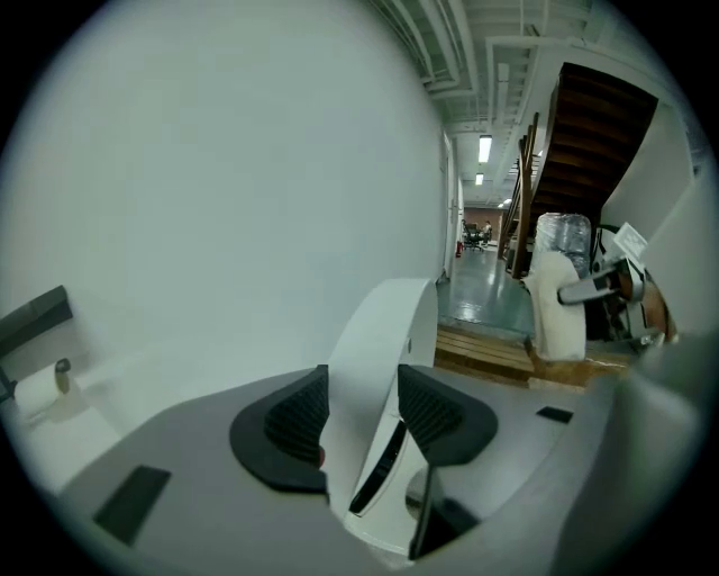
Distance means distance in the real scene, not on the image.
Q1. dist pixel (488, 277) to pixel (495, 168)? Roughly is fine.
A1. Around 273 centimeters.

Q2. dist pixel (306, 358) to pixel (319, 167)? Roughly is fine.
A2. Around 50 centimeters.

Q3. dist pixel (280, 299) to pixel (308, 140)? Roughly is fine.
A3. Around 38 centimeters.

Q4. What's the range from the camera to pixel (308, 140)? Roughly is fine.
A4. Around 31 centimeters.

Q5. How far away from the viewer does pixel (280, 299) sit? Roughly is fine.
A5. Around 35 centimeters.

